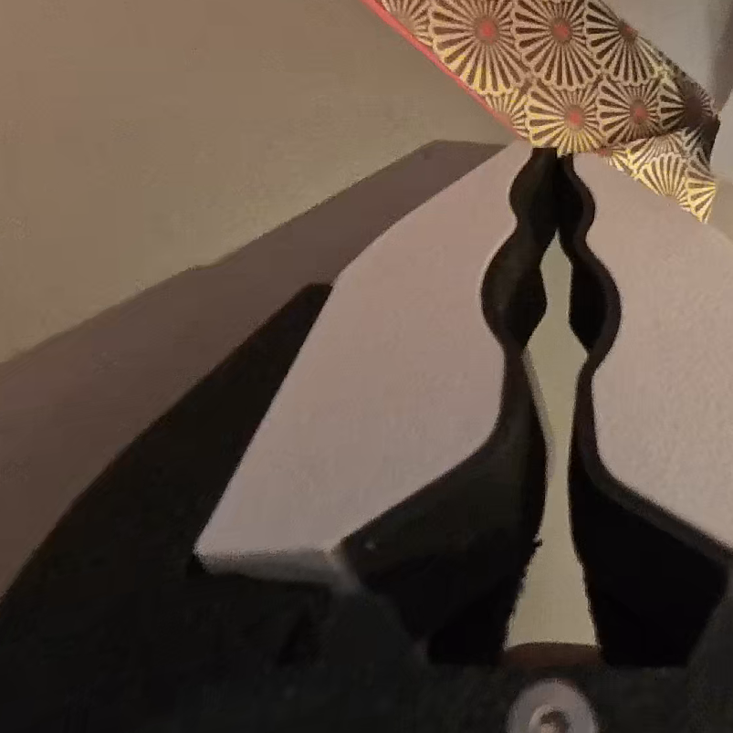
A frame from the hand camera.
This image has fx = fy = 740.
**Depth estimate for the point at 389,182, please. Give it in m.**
I'd estimate 0.126 m.

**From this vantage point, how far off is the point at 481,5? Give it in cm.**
It's 12.7 cm away.

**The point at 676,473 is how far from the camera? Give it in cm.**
Looks like 6.9 cm.

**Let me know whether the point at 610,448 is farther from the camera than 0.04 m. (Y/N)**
Y

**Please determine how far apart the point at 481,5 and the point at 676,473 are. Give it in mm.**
About 98 mm apart.

